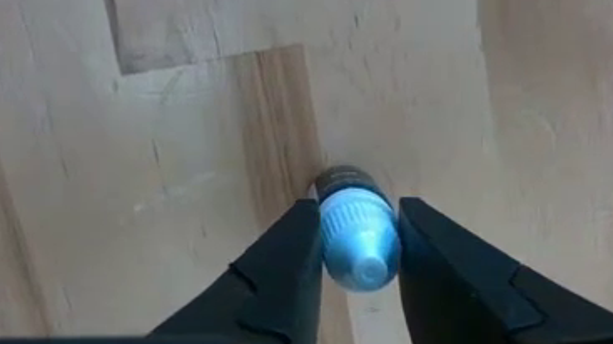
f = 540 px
1. I need to know: is pixel (x=498, y=326) over 2 inches from the camera? (Y/N)
Y.
2. Between pixel (x=592, y=276) and pixel (x=199, y=44), how far is it? Roughly is fine. Don't use digits.
Five inches.
3. What depth does the camera see pixel (x=563, y=44) at? Roughly is fine. Don't use digits.
Five inches.
4. how far away is pixel (x=268, y=69) from the camera in this shot
Roughly is fine. Don't use digits.
Five inches.
5. I want to know how far pixel (x=268, y=69) is from pixel (x=563, y=44). Roughly is fine. Don't use digits.
Three inches.
